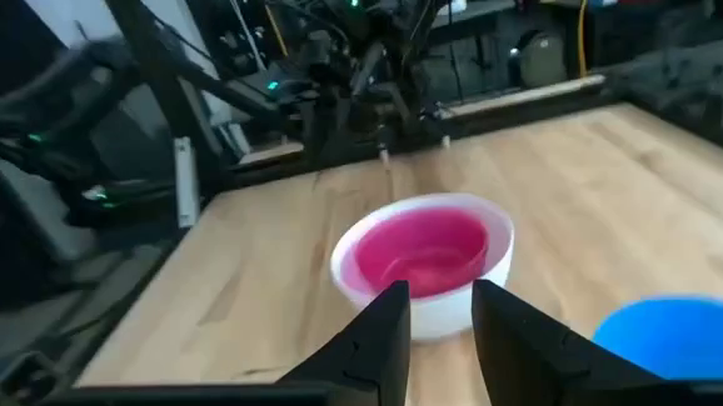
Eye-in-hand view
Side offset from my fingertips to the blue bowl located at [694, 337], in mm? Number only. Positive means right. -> 181
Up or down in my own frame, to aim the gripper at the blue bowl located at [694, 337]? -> down
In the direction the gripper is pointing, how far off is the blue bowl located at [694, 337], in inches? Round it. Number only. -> 5
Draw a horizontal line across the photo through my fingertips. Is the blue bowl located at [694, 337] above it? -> no
